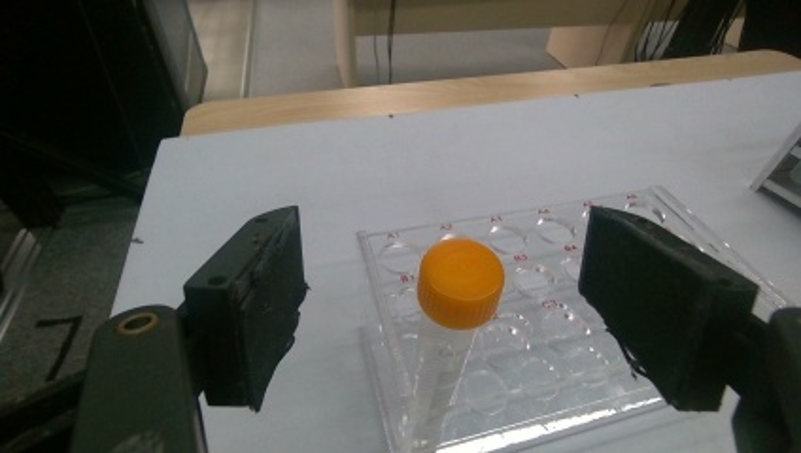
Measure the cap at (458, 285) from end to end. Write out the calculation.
Real size ≈ 2.2 cm
Opposite edges: (447, 325), (472, 240)
Apparent size = √((472 - 447)² + (325 - 240)²) = 89 px
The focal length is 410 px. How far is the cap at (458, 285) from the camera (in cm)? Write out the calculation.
Distance from the camera = focal length × real size / apparent size = 410 × 2.2 / 89 = 10.1 cm
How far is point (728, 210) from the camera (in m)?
0.304
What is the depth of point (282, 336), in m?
0.085
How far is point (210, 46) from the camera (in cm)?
226.0
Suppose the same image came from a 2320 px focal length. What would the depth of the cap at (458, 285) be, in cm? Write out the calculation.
Distance from the camera = focal length × real size / apparent size = 2320 × 2.2 / 89 = 57.3 cm
